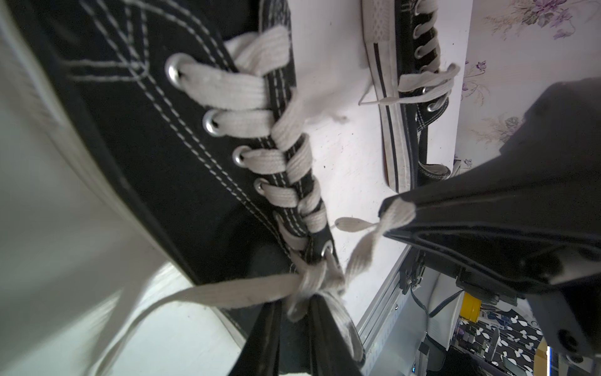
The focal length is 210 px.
Horizontal alignment with the shoe at pixel (412, 85) requires moving which way, left or right? Answer: right
Horizontal alignment with the sneaker at pixel (180, 105) requires moving which way, left or right? Answer: left
Moving forward 7 cm along where it's aimed, does the hand stay short of the shoe at pixel (412, 85)? Answer yes or no. Answer: Yes.
Work out whether, in its camera frame, the gripper shifts up or down to point straight at the sneaker at pixel (180, 105). Answer: up
